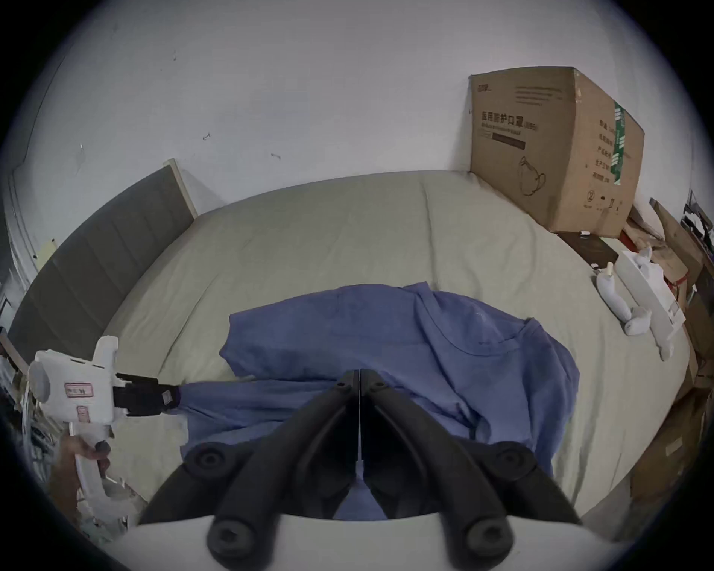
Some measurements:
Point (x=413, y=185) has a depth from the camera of 716 millimeters.
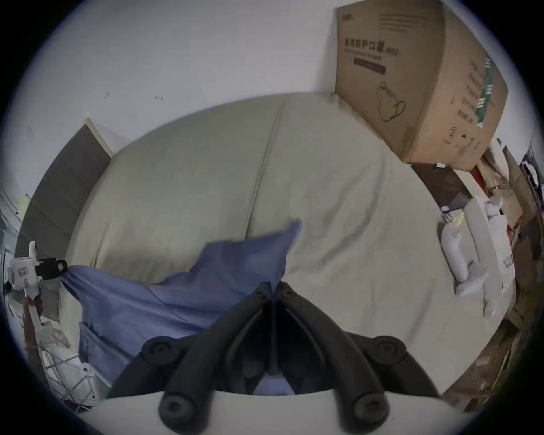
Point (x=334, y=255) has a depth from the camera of 238 millimeters.
